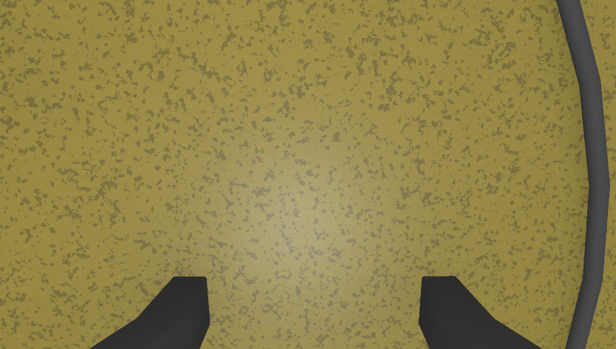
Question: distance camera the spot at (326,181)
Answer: 4.1in

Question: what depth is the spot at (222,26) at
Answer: 3.7in

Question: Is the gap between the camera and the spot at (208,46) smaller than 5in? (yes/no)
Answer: yes

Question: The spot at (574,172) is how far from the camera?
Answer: 4.2in

